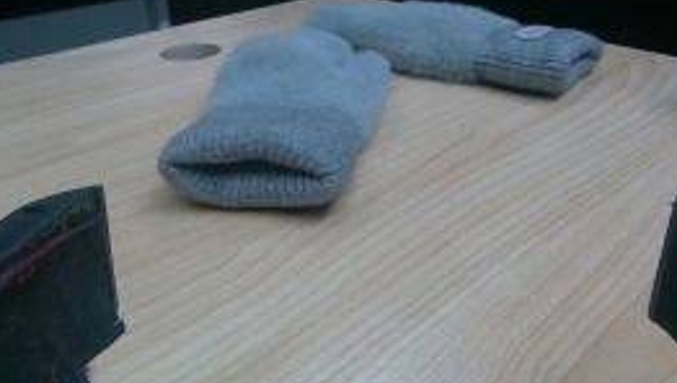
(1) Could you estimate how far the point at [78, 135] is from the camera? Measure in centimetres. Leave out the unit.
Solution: 32
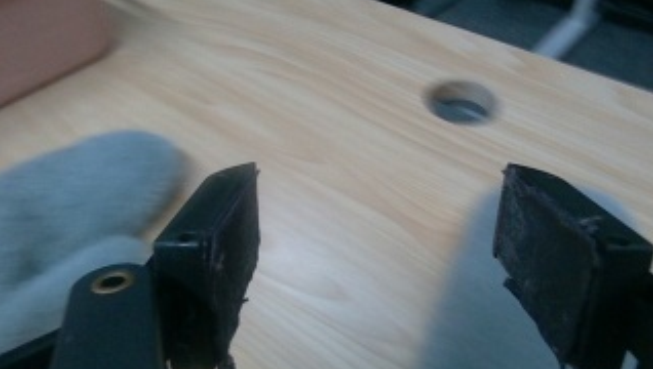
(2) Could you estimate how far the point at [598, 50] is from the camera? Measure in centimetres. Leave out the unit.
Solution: 137
